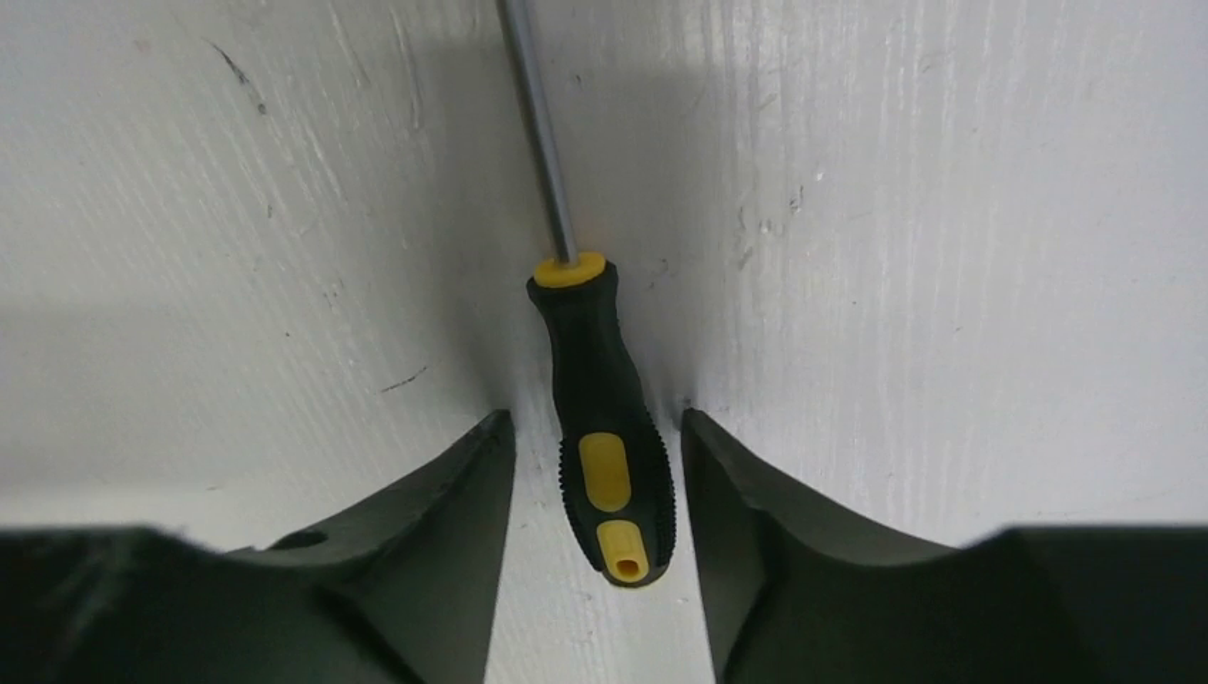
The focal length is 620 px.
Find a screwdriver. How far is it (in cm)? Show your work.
Location: (614, 470)
Opposite edges: (532, 299), (617, 285)
Size in the image = sqrt((617 - 532)^2 + (299 - 285)^2) = 86 px
True size ≈ 1.8 cm
Distance = focal length * true size / size in the image = 620 * 1.8 / 86 = 13.0 cm
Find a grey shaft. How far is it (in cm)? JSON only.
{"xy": [556, 193], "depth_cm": 12.1}
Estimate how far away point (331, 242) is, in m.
0.127
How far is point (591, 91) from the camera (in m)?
0.113
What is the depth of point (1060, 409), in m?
0.153
